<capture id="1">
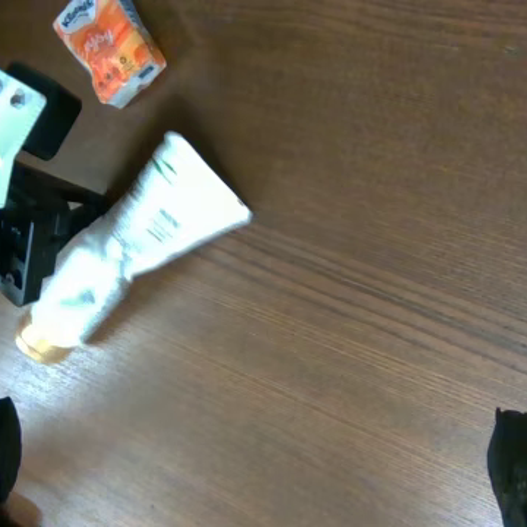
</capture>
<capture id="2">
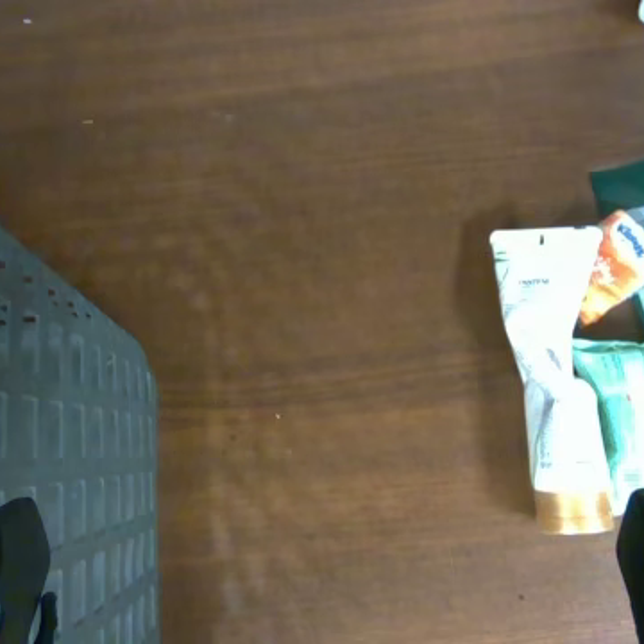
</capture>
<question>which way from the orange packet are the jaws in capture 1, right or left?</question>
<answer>Right.</answer>
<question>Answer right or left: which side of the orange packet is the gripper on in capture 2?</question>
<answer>Left.</answer>
